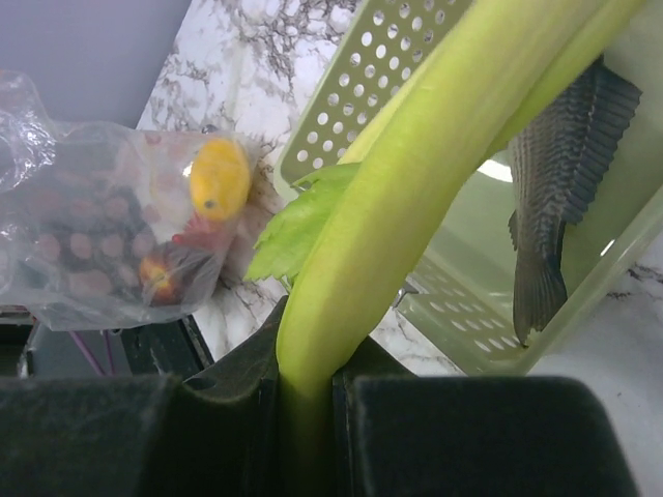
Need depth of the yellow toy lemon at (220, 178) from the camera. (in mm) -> 372 mm
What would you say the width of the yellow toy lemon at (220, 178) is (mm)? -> 57 mm
